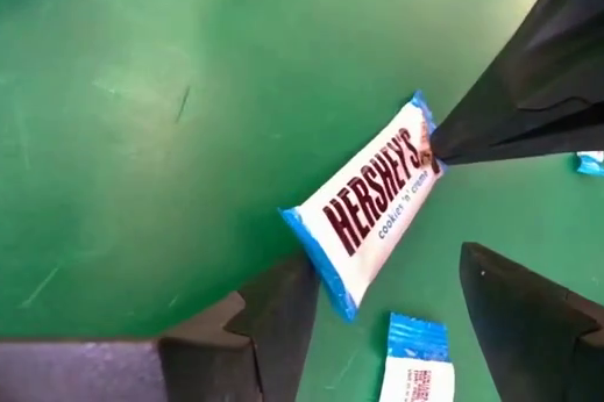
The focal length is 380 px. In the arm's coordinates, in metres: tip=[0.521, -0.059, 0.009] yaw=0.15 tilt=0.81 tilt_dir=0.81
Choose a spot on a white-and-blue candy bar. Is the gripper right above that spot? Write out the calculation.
White-and-blue candy bar: at (370, 205)
Where the gripper would land: (389, 261)
Error right in the picture ≈ -0.007 m
Error up in the picture ≈ 0.016 m
Picture right, in the arm's axes = (cos(yaw), sin(yaw)) = (cos(0.15), sin(0.15)) = (0.989, 0.149)
Picture up, in the arm's axes = (-sin(yaw), cos(yaw)) = (-0.149, 0.989)
Move = error right · picture right + error up · picture up = -0.007 · (0.989, 0.149) + 0.016 · (-0.149, 0.989) = (-0.009, 0.015) m
Goal = tip + move = (0.521, -0.059) + (-0.009, 0.015) = (0.512, -0.044) m
Length of the move = √((-0.009)² + 0.015²) = 0.017 m
Lined up (within 0.02 m)? 0.017 < 0.02, so yes
